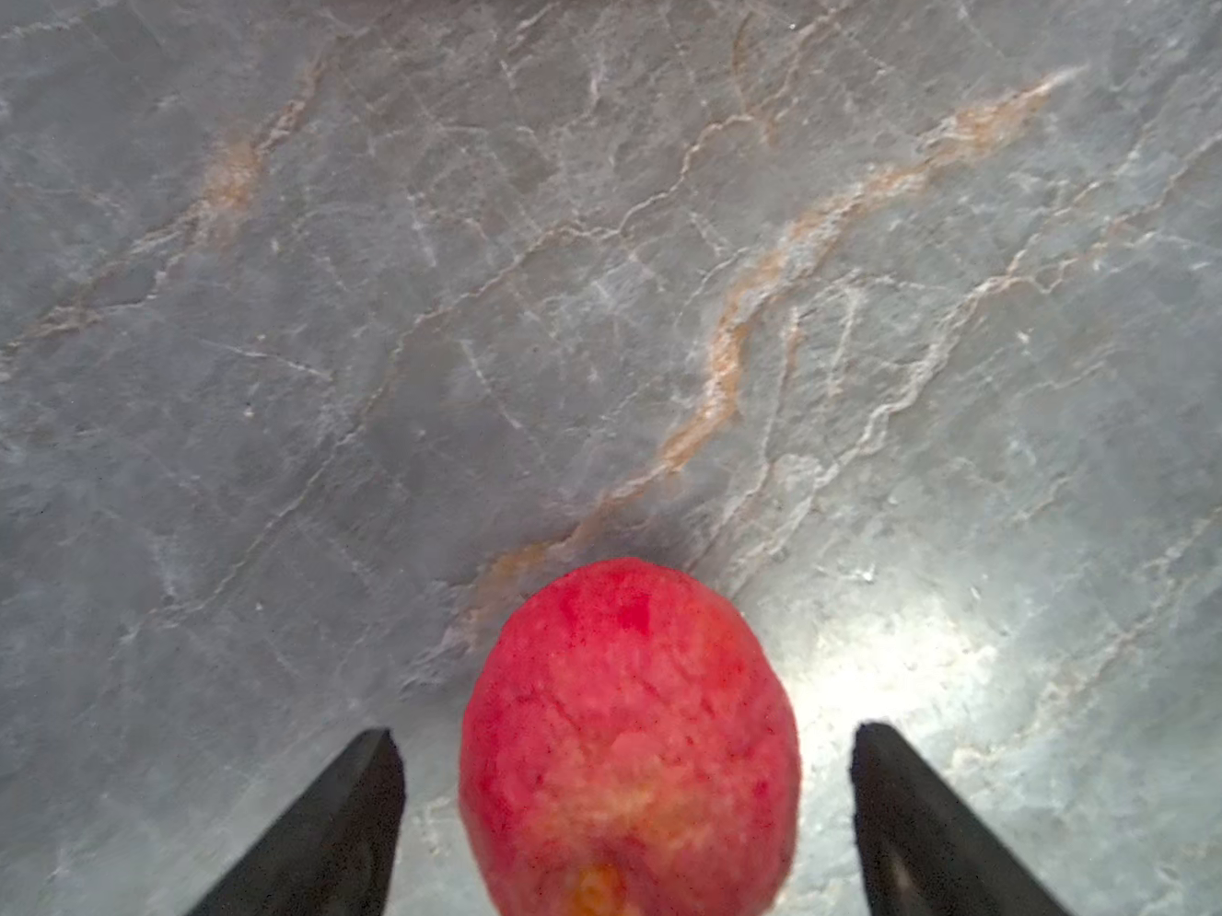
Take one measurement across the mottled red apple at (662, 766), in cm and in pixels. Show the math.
True size ~ 5.3 cm
Edges: (460, 766), (799, 766)
Apparent size = 799 - 460 = 339 px
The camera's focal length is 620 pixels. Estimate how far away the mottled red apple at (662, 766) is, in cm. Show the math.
Depth = focal length * true size / apparent size = 620 * 5.3 / 339 = 9.7 cm
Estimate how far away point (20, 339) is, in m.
0.14
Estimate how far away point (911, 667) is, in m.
0.14
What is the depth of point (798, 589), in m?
0.14
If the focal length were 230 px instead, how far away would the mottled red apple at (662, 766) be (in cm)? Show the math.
Depth = focal length * true size / apparent size = 230 * 5.3 / 339 = 3.6 cm
